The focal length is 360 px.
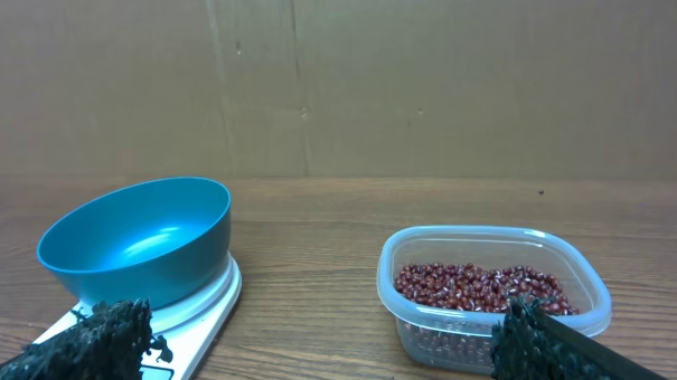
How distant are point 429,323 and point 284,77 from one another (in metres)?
0.465

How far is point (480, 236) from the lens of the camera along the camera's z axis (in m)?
0.335

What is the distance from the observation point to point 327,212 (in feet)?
1.743

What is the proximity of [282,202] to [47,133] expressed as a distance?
0.540 m

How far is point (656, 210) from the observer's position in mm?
481

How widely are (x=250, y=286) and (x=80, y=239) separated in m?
0.176

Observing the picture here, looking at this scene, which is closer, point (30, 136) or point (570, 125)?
point (570, 125)

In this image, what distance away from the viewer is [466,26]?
0.518 m

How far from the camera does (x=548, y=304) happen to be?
28.8 cm

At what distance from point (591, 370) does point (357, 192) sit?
0.518m

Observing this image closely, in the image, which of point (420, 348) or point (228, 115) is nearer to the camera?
point (420, 348)

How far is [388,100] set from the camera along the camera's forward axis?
57.9 cm

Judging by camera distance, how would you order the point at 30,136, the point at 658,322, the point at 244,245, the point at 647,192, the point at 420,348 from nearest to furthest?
the point at 420,348 → the point at 658,322 → the point at 244,245 → the point at 647,192 → the point at 30,136

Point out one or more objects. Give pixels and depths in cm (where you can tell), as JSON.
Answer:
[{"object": "clear plastic tub", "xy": [494, 330]}, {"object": "brown cardboard wall", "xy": [422, 78], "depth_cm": 55.8}, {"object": "blue bowl", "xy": [141, 245], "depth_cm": 39.3}, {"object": "white scale", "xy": [201, 316], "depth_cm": 32.1}]

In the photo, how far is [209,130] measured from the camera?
65.1 cm

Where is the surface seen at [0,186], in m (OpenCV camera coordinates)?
(-0.702, -0.008, 0.726)

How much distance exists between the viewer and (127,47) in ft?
2.011

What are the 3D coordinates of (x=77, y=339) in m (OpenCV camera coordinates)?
(-0.050, 0.028, 0.067)
